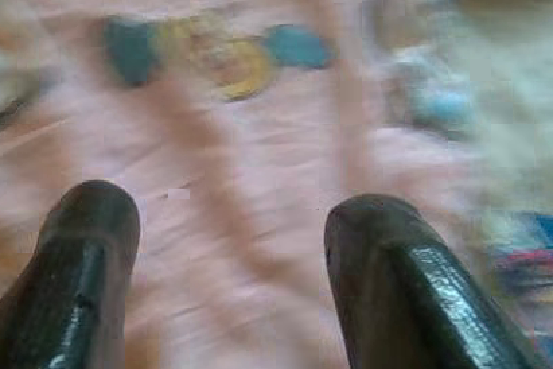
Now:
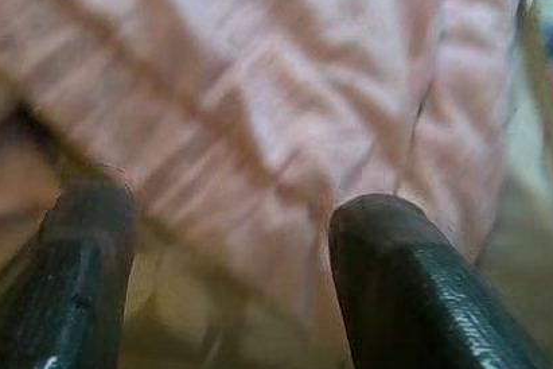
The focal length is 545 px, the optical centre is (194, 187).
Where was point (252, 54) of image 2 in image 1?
[174, 270]
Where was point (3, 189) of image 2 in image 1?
out of view
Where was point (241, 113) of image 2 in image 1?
[154, 352]
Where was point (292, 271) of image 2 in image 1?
out of view
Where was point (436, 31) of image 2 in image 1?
hidden
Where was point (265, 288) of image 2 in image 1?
out of view
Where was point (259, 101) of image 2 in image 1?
[178, 336]
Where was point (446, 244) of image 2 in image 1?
on the gripper
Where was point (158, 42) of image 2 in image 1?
hidden
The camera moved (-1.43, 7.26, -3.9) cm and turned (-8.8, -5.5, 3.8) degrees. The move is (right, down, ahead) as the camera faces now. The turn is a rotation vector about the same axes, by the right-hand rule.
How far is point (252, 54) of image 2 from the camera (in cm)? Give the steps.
Match in image 1: (174, 270)
Lens distortion: small
With the camera's turn undone = (174, 270) rotated by (8.8, 5.5, -3.8) degrees = (229, 185)
Disparity in y = 185 - 54 = 131 px
Pixels from centre = 185 - 187 = -2 px
Depth = (focal length × move down - pixels from centre × move ahead) / disparity = (545 × 7.26 - (-2) × (-3.9)) / 131 = (3956.7 - 7.8) / 131 = 3948.9 / 131 = 30.1 cm
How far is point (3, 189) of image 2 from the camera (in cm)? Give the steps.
Match in image 1: out of view, so can't triangulate
Depth ≈ 28.0 cm
